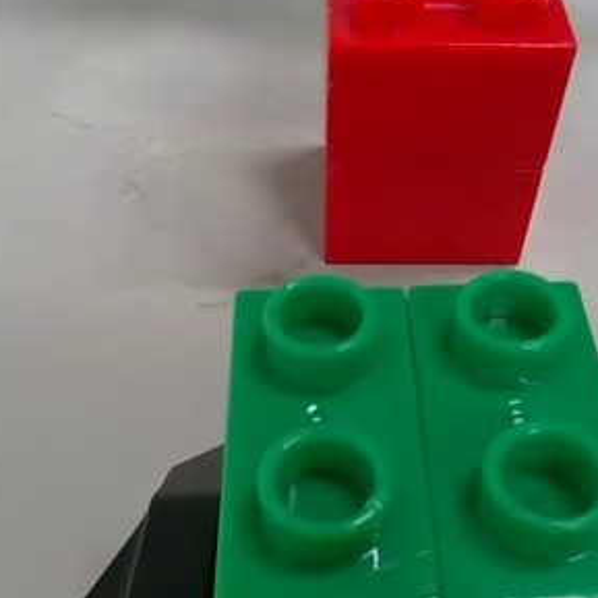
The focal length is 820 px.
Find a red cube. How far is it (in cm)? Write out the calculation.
Location: (445, 106)
Edges: (325, 93), (565, 93)
Size in pixels = 565 − 325 = 240 px
Physical size ≈ 3.2 cm
Distance = focal length × physical size / size in pixels = 820 × 3.2 / 240 = 10.9 cm
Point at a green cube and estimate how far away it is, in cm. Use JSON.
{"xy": [437, 483], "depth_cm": 6.8}
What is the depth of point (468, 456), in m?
0.07
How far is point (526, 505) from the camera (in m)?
0.07
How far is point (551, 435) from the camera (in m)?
0.07
